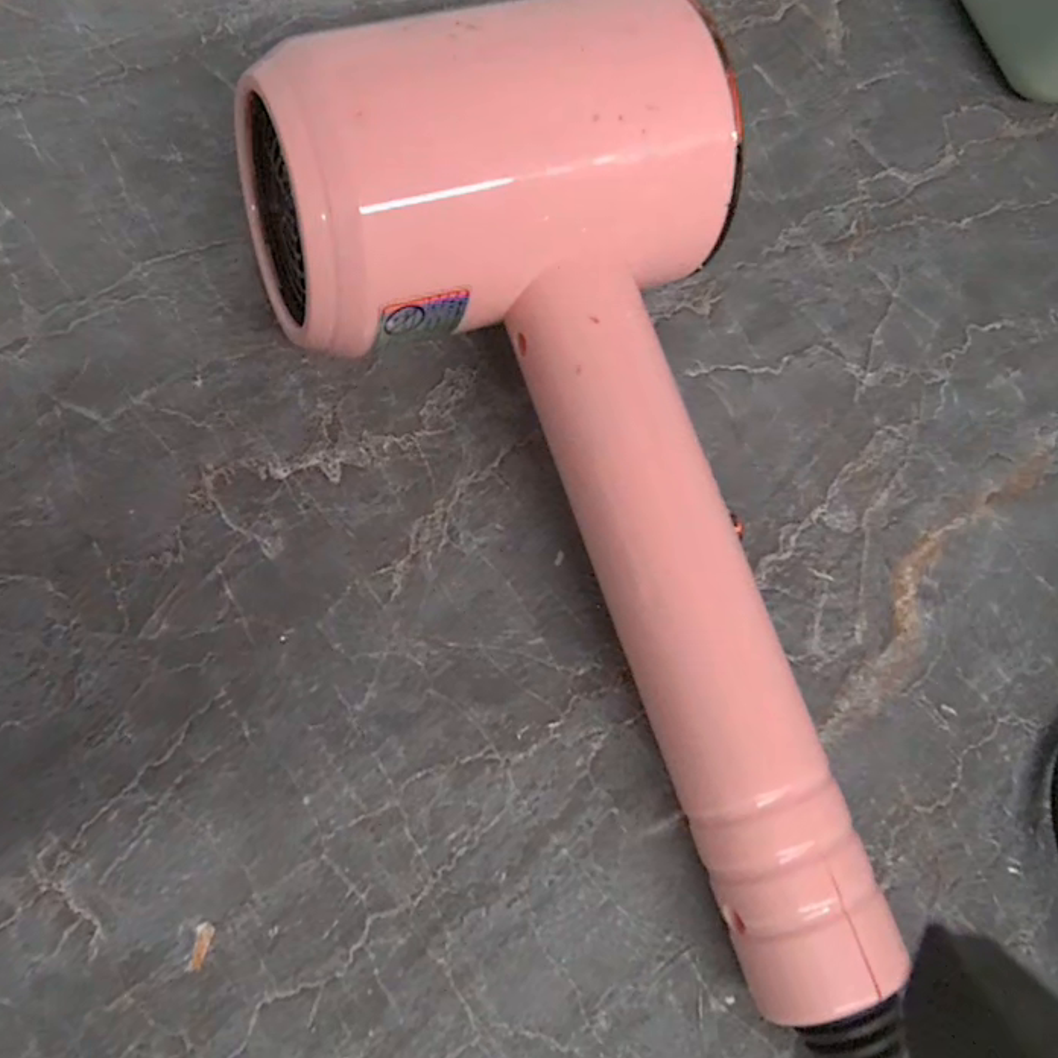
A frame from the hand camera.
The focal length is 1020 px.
Q: The handle at (806, 914) — how wide is it in reality?
A: 55 mm
B: 33 mm
C: 93 mm
A: B: 33 mm
Q: Find the real distance, not the image one, between the handle at (806, 914) and the pink hair dryer at (493, 160).
A: 167 mm
B: 82 mm
A: A: 167 mm
